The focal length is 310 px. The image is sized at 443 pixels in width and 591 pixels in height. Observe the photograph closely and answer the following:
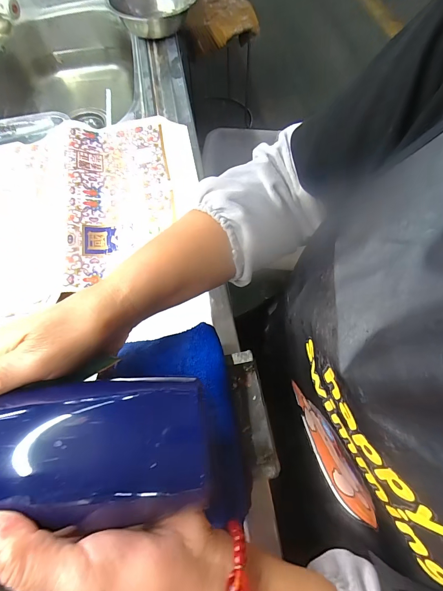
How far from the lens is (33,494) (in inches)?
6.49

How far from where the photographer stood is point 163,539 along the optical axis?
167 millimetres

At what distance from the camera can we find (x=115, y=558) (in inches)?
5.91

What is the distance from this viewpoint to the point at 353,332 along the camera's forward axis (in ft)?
0.568

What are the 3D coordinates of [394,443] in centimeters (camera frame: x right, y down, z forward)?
(8.2, 7.0, 15.1)

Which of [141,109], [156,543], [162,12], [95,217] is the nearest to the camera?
[156,543]

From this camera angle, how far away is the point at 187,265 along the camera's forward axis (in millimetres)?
243

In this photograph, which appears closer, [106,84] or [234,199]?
[234,199]

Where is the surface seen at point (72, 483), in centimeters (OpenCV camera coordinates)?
(-8.2, 10.2, 16.9)

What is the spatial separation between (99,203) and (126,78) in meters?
0.514

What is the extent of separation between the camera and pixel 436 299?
0.481 ft

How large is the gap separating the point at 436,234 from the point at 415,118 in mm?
74

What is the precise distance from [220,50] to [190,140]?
98.7 centimetres

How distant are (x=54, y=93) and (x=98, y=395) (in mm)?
841

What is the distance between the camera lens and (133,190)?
0.418m

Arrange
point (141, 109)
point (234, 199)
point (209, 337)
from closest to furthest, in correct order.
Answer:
point (234, 199)
point (209, 337)
point (141, 109)

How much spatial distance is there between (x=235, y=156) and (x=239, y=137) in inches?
2.99

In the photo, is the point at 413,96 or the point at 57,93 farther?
the point at 57,93

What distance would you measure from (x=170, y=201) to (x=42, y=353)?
10.83 inches

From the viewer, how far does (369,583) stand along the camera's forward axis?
0.195 meters

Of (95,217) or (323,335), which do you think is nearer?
(323,335)

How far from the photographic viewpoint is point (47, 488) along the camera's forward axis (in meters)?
0.167

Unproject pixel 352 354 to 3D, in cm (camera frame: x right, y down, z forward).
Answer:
(6.9, 3.1, 16.6)
